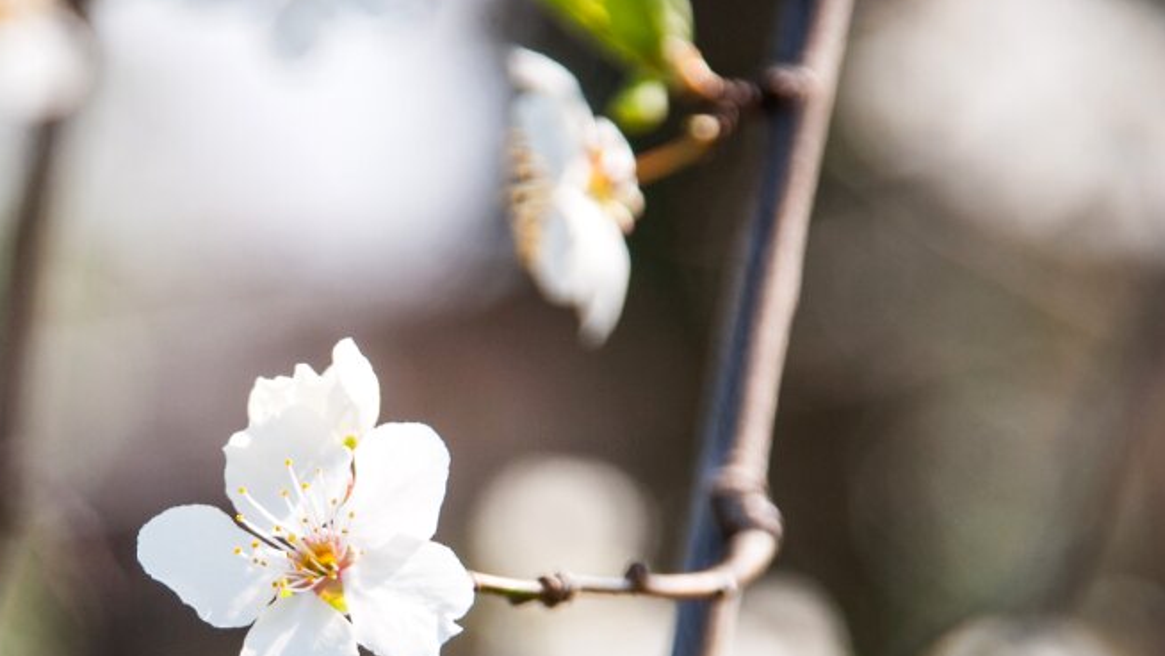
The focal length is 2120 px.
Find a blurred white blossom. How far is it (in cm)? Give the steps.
Location: (570, 195)
Edge pixels: (535, 52), (602, 337)
Span in pixels = sqrt((602 - 535)**2 + (337 - 52)**2) = 293 px
Real span ~ 1.9 cm
Distance = focal length * real span / span in pixels = 2120 * 1.9 / 293 = 13.7 cm
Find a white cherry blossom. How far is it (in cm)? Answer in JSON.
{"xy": [319, 546], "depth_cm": 12.6}
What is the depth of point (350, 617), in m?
0.12
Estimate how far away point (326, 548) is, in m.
0.13
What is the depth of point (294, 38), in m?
0.17
